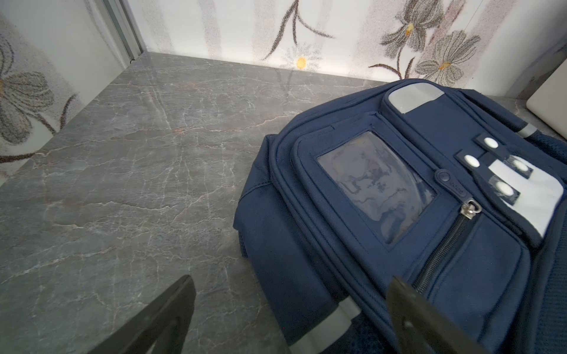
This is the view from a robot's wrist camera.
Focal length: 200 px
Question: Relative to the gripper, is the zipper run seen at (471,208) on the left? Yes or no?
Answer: No

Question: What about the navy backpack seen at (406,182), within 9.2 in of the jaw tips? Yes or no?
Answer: Yes

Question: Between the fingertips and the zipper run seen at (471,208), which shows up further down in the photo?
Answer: The fingertips.

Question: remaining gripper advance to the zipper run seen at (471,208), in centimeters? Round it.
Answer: 6 cm forward.

